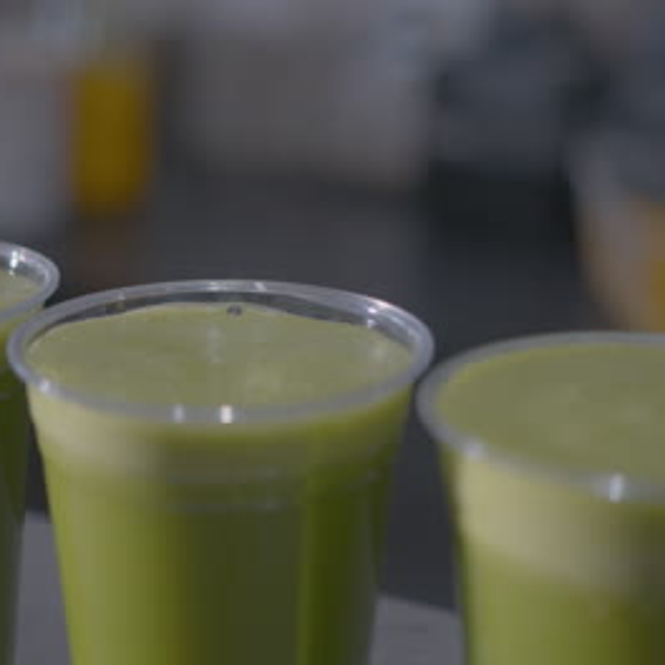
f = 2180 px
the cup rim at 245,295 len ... 10 cm
